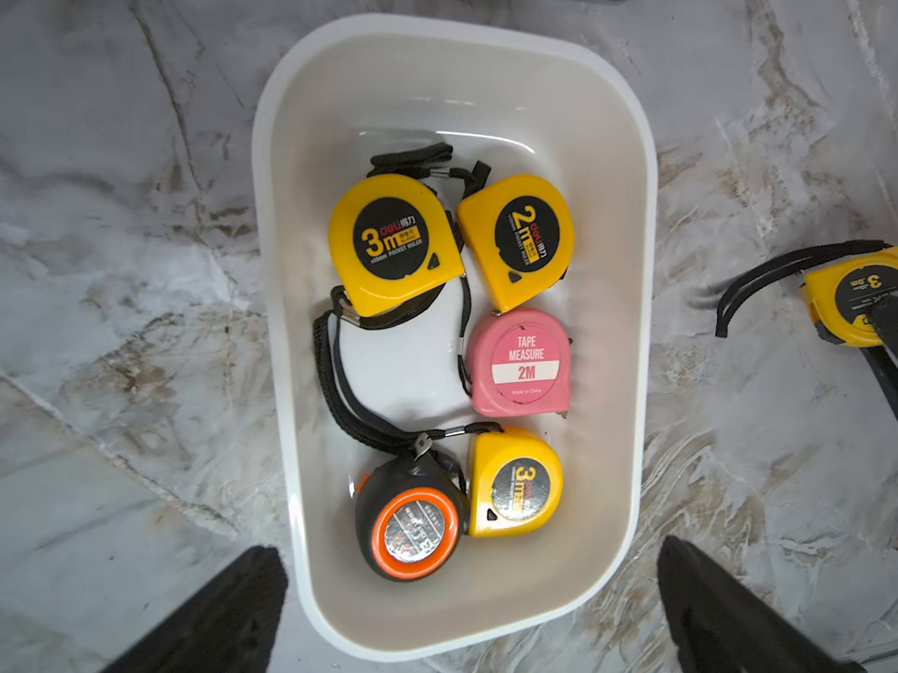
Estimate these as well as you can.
[INFO] the yellow tape measure at (827, 294) vs the storage box at (642, 218) closer to fingers: the storage box
